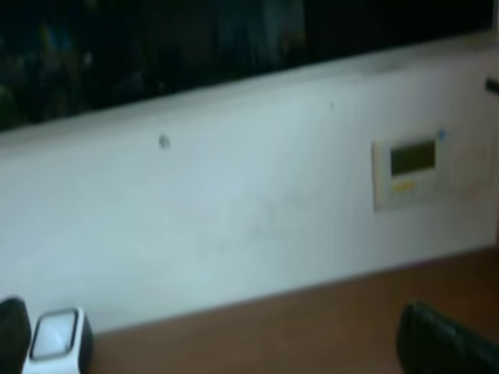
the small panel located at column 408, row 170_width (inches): 5
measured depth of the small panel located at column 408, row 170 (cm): 65
